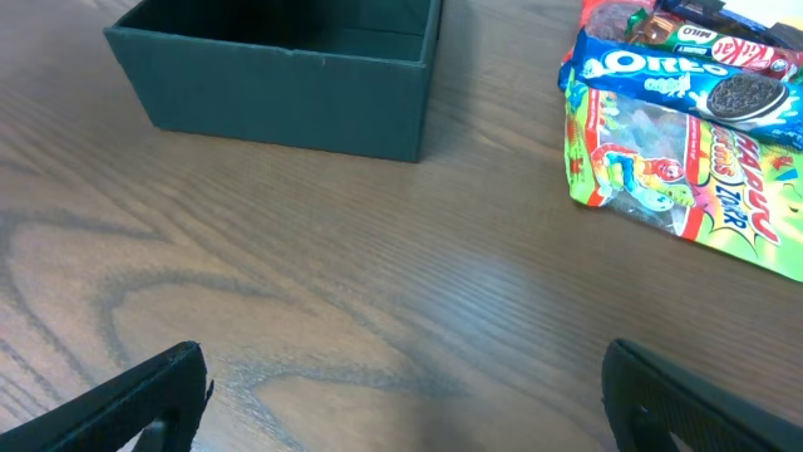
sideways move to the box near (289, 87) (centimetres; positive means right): -7.0
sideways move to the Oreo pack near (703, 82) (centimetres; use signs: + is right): 23.1
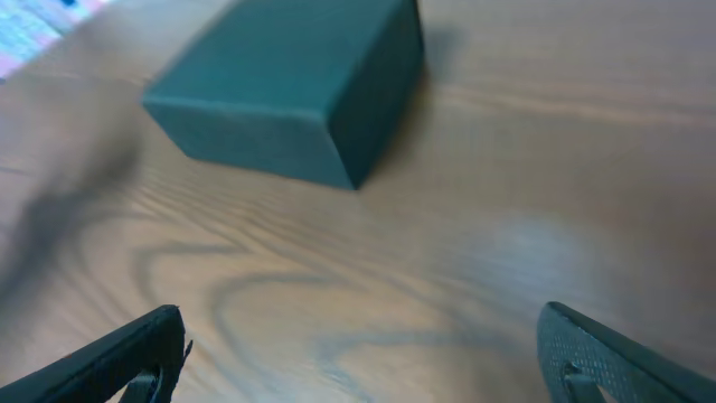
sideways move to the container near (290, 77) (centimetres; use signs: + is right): -4.8
